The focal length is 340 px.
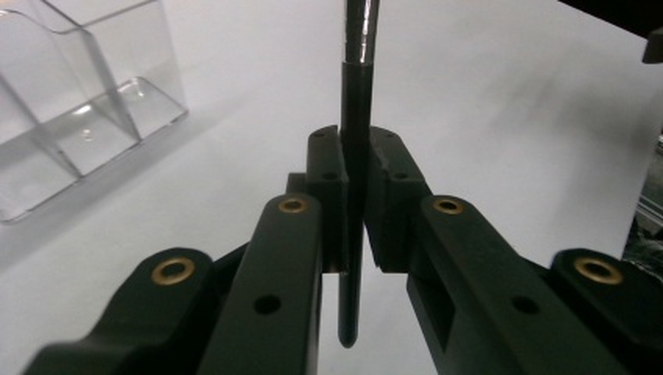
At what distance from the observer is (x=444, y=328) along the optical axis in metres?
0.073

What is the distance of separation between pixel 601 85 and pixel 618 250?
0.710 ft

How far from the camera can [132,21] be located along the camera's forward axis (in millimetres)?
173

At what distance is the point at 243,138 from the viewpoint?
246mm

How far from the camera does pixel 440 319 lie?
0.246 feet

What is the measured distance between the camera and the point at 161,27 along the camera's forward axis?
0.191 m

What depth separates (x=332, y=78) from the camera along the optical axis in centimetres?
29.8

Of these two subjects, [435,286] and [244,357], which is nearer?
[244,357]

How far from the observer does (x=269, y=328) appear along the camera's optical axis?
0.050 meters

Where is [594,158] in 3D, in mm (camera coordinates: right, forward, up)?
(228, 291, 25)

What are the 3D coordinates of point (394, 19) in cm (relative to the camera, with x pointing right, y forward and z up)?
(6.9, 37.0, 18.4)

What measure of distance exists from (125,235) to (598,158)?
366 millimetres

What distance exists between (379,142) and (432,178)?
15.7 centimetres

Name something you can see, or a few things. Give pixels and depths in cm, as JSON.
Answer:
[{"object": "pen", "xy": [354, 157], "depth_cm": 10.6}, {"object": "organizer", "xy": [77, 110], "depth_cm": 17.8}]

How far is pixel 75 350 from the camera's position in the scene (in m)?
0.044

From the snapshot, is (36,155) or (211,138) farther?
(211,138)

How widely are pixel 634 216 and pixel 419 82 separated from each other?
0.666ft

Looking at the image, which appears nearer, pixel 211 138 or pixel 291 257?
pixel 291 257
